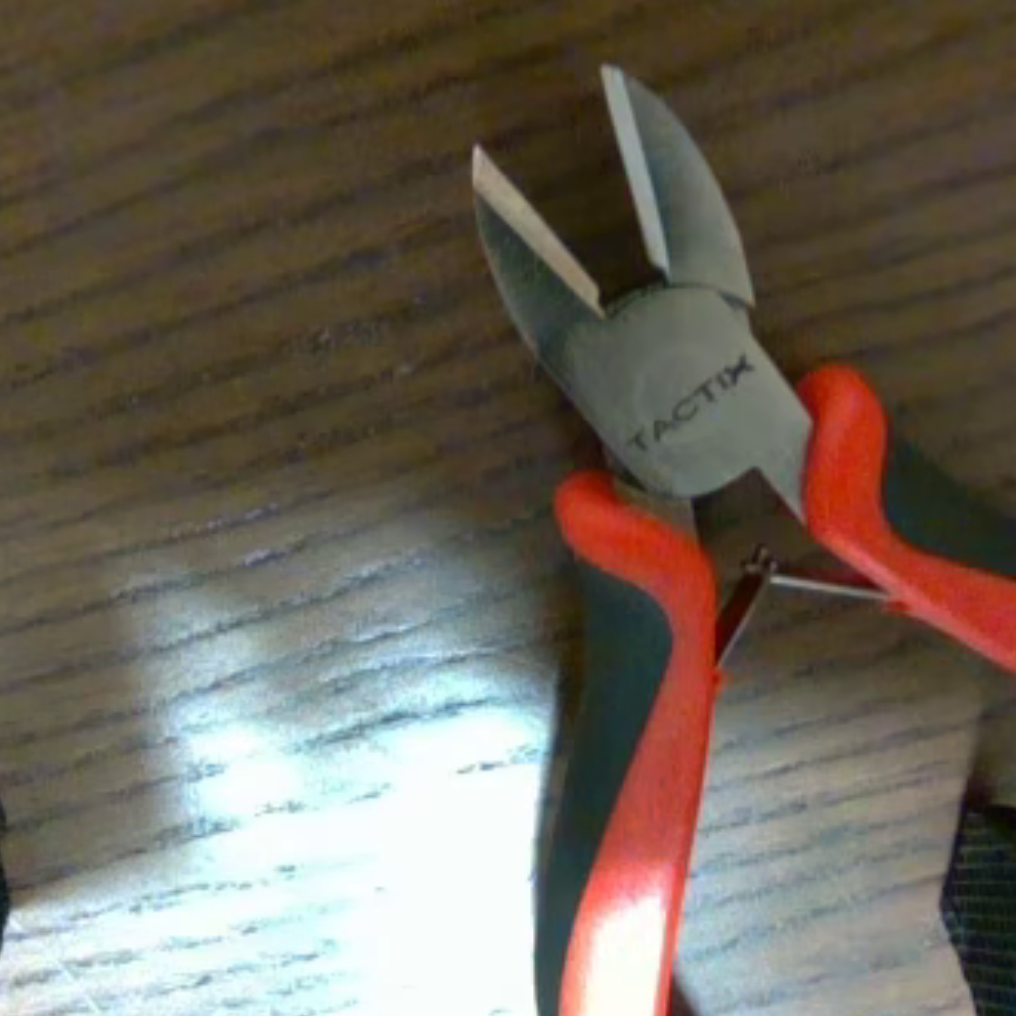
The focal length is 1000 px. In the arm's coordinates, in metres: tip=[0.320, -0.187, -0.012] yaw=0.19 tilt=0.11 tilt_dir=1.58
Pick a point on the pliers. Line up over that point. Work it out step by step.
Pliers: pixel (655, 360)
Spot straight below the gripper: (464, 877)
Offset right in the image ≈ 0.014 m
Offset up in the image ≈ 0.051 m
Image right, in the arm's axes = (cos(yaw), sin(yaw)) = (cos(0.19), sin(0.19)) = (0.982, 0.189)
Image up, in the arm's axes = (-sin(yaw), cos(yaw)) = (-0.189, 0.982)
Move = offset right × image right + offset up × image up = 0.014 × (0.982, 0.189) + 0.051 × (-0.189, 0.982) = (0.004, 0.053) m
Goal = tip + move = (0.320, -0.187) + (0.004, 0.053) = (0.324, -0.134) m
Length of the move = √(0.004² + 0.053²) = 0.053 m
Lined up before the move (within 0.02 m)? 0.053 ≥ 0.02, so no
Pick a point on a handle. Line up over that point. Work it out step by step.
Handle: pixel (630, 796)
Spot straight below the gripper: (464, 877)
Offset right in the image ≈ 0.014 m
Offset up in the image ≈ 0.015 m
Image right, in the arm's axes = (cos(yaw), sin(yaw)) = (cos(0.19), sin(0.19)) = (0.982, 0.189)
Image up, in the arm's axes = (-sin(yaw), cos(yaw)) = (-0.189, 0.982)
Move = offset right × image right + offset up × image up = 0.014 × (0.982, 0.189) + 0.015 × (-0.189, 0.982) = (0.011, 0.017) m
Goal = tip + move = (0.320, -0.187) + (0.011, 0.017) = (0.331, -0.170) m
Length of the move = √(0.011² + 0.017²) = 0.02025 m
Lined up before the move (within 0.02 m)? 0.02025 ≥ 0.02, so no
